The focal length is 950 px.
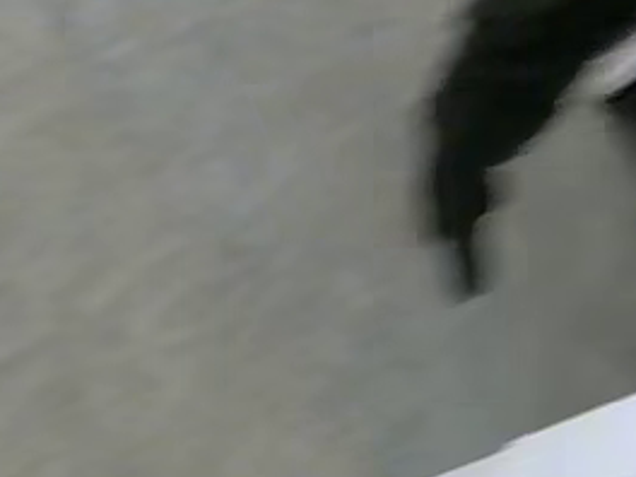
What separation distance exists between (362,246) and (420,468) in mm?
264

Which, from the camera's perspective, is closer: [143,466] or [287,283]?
[143,466]

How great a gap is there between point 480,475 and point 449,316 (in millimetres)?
432

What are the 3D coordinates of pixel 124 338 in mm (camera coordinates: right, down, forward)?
(-175, 90, 840)

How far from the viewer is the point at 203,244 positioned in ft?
3.147

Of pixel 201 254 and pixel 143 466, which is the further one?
pixel 201 254

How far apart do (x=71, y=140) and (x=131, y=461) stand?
1.041ft

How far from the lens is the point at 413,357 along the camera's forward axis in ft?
3.599

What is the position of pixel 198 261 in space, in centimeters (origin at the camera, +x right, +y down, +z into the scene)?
(-12.0, 2.3, 94.4)

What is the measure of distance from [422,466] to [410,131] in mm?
487

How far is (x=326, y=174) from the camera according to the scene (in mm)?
1148

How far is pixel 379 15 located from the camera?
1410 millimetres

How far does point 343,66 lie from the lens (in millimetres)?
1281

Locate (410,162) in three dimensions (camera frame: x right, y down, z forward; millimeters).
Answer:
(121, -102, 1278)

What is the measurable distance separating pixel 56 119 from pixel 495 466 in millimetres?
511

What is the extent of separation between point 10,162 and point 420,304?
0.529 metres

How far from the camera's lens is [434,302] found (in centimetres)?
117.4

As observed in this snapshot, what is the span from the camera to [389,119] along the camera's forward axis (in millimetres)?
1298

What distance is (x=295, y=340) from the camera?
98.4 cm

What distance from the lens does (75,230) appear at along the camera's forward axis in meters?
0.858
